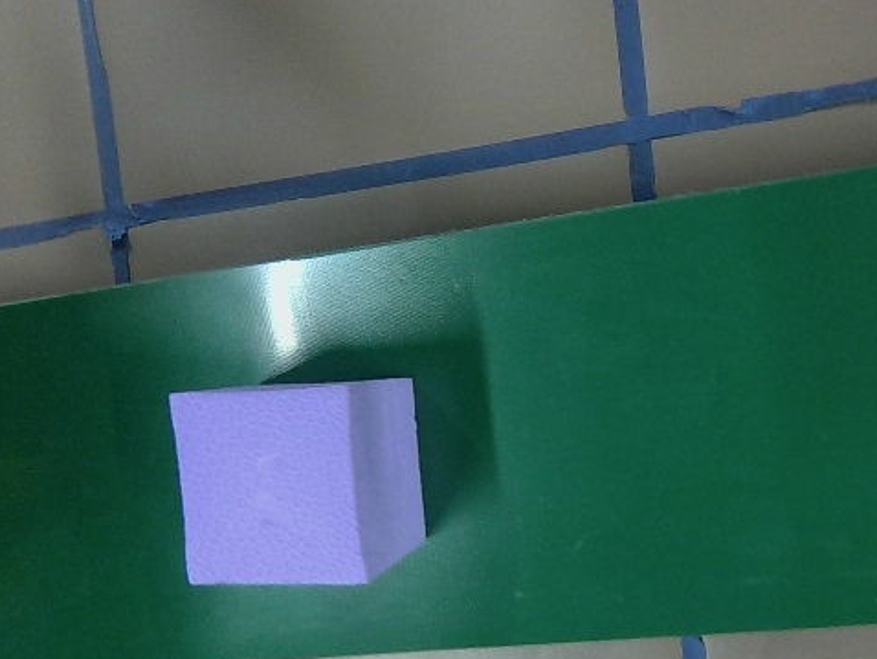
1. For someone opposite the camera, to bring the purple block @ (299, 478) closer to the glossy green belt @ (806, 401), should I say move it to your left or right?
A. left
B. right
A
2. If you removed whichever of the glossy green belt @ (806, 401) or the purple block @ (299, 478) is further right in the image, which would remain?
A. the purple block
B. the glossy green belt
A
